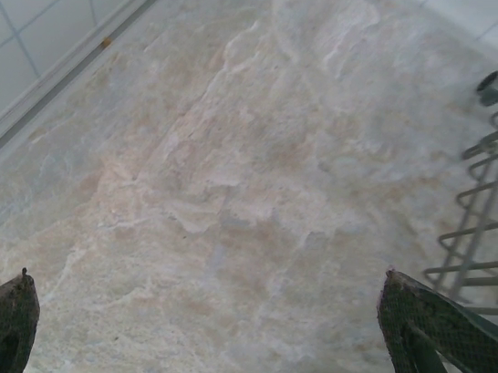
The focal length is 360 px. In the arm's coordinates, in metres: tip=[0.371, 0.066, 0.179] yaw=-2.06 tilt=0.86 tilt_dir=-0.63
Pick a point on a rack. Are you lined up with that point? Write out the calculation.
Rack: pixel (470, 224)
Going straight down, the gripper lands at: (172, 303)
Error right in the image: about 0.257 m
Error up in the image: about 0.061 m
Image right, in the arm's axes = (cos(yaw), sin(yaw)) = (cos(-2.06), sin(-2.06)) = (-0.470, -0.883)
Image up, in the arm's axes = (-sin(yaw), cos(yaw)) = (0.883, -0.470)
Move = error right * image right + error up * image up = 0.257 * (-0.470, -0.883) + 0.061 * (0.883, -0.470) = (-0.067, -0.256) m
Target = tip + move = (0.371, 0.066) + (-0.067, -0.256) = (0.304, -0.190) m
Distance to move = sqrt((-0.067)^2 + (-0.256)^2) = 0.265 m
Lined up (within 0.02 m)? 0.265 >= 0.02, so no
